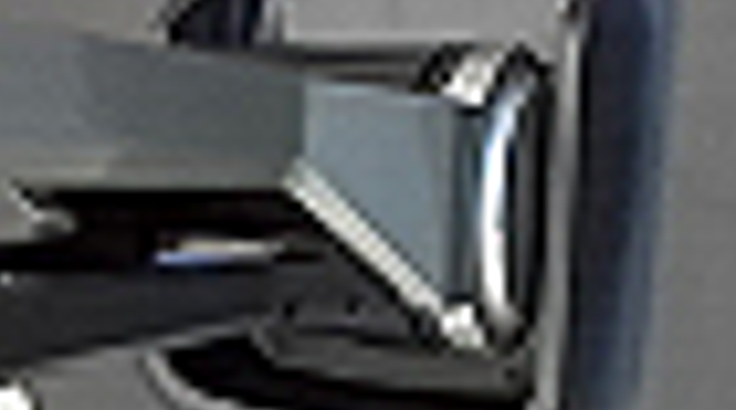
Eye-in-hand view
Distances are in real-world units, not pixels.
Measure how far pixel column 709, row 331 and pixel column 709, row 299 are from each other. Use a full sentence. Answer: distance from pixel column 709, row 331 to pixel column 709, row 299 is roughly 0.013 metres
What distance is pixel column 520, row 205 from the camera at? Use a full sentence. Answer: Pixel column 520, row 205 appears at a camera distance of 0.355 metres.
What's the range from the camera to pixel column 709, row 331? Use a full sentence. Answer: From where the picture was taken, pixel column 709, row 331 is about 0.363 metres away.
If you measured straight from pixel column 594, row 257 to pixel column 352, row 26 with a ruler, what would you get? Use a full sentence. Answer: The actual distance between pixel column 594, row 257 and pixel column 352, row 26 is close to 0.201 metres.
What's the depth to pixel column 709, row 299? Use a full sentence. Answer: From the viewpoint of this photo, pixel column 709, row 299 is 0.364 metres away.
